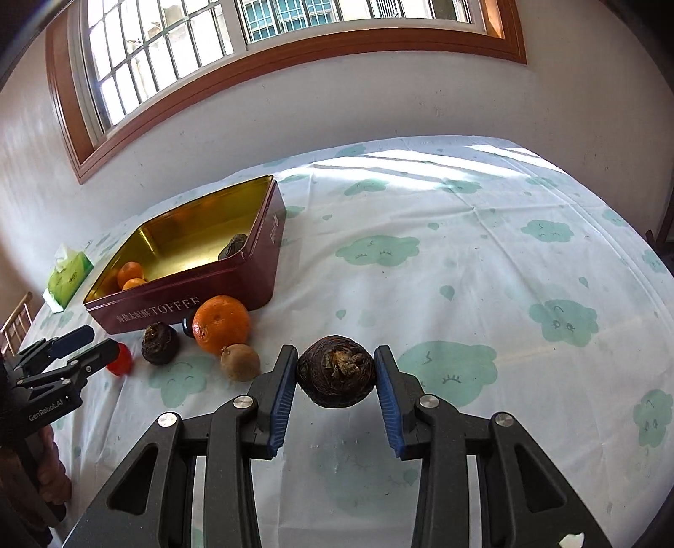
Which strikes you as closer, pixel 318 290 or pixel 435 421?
pixel 435 421

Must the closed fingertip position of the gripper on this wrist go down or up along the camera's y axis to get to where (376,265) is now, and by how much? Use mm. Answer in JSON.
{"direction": "up", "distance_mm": 54}

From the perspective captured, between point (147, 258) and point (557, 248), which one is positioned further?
point (147, 258)

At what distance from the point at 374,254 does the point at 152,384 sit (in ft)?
0.711

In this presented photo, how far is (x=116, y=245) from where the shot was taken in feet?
1.453

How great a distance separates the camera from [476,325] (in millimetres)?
148

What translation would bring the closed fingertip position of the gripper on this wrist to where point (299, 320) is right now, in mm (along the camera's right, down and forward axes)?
(-27, -13, 52)

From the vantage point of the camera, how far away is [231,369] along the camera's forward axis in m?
0.138

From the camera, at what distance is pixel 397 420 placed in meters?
0.072

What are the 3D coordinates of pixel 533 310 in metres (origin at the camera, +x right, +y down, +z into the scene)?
(0.139, 0.016, 0.143)

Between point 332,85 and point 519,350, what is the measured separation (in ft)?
2.096

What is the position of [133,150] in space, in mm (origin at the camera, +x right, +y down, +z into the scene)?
(-638, -430, 544)

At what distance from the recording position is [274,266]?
8.89 inches

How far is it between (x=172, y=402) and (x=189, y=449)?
0.114m

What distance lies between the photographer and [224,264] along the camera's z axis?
17.2 centimetres

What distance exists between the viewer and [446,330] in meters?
0.151

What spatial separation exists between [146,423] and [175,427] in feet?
0.427

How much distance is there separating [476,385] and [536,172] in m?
0.394

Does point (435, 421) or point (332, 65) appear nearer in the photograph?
point (435, 421)

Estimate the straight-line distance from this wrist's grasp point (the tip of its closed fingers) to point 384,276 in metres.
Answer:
0.088

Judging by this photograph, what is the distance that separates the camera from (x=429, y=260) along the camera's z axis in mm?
200

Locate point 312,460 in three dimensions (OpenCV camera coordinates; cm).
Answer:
(-1.2, 8.8, 11.0)

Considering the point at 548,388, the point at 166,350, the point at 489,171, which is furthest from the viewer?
the point at 489,171

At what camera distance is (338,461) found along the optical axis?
0.108 m

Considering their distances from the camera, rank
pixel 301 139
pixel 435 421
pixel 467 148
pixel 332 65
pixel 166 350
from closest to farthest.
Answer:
pixel 435 421 → pixel 166 350 → pixel 467 148 → pixel 332 65 → pixel 301 139

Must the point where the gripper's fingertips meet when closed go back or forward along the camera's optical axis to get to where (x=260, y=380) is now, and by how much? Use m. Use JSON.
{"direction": "back", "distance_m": 0.037}

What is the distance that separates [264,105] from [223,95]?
11.8 cm
